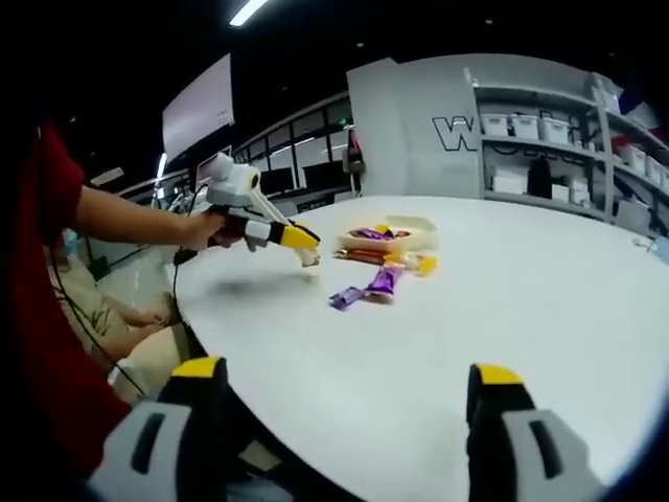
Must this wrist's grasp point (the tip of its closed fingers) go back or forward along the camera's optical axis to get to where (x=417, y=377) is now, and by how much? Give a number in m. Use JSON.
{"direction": "forward", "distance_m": 0.020}

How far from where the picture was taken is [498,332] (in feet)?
0.55

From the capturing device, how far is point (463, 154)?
2102 millimetres

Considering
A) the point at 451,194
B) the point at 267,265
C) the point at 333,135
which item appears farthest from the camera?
the point at 333,135

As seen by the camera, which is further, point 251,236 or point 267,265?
point 267,265

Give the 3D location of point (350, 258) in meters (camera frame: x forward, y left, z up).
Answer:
(0.395, -0.013, 0.004)

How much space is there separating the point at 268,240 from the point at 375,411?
231 millimetres

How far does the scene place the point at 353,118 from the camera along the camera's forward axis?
98.25 inches

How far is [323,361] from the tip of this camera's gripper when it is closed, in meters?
0.07

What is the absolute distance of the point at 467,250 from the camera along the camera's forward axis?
1.194 feet

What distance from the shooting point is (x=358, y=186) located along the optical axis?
2840 millimetres

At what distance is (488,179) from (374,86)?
1.84m

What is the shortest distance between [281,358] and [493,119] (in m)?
2.34

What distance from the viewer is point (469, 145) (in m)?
2.01

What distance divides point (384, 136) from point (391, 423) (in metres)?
2.92

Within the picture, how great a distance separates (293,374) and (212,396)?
0.11m

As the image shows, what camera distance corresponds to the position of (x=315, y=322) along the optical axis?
0.23 meters

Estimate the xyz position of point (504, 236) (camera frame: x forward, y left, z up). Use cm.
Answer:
(41.2, -37.6, 5.7)

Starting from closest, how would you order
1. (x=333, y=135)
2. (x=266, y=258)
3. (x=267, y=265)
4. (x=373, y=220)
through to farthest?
(x=267, y=265), (x=266, y=258), (x=373, y=220), (x=333, y=135)

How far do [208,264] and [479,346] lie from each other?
1.867 ft

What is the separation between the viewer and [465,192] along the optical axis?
102.8 cm

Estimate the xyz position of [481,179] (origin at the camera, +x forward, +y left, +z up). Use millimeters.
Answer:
(1785, -1388, 824)

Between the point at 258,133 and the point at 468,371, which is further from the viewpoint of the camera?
the point at 258,133

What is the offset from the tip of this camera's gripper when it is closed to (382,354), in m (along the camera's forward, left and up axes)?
(0.050, -0.022, -0.026)

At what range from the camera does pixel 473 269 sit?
0.975ft

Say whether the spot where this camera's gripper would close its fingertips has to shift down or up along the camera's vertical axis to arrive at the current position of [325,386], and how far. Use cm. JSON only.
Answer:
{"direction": "down", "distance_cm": 4.3}
